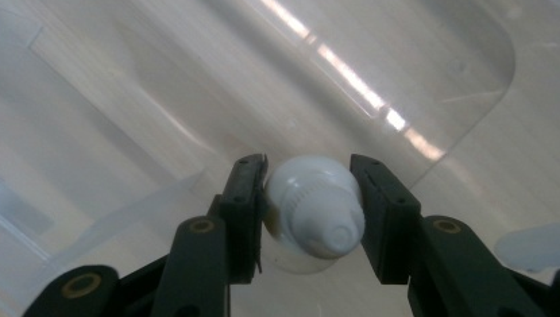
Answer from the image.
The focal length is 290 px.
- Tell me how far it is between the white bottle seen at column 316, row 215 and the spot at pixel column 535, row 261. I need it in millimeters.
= 174
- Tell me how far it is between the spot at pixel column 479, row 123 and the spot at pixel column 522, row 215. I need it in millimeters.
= 59
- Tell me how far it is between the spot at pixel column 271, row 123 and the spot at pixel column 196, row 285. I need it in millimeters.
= 122
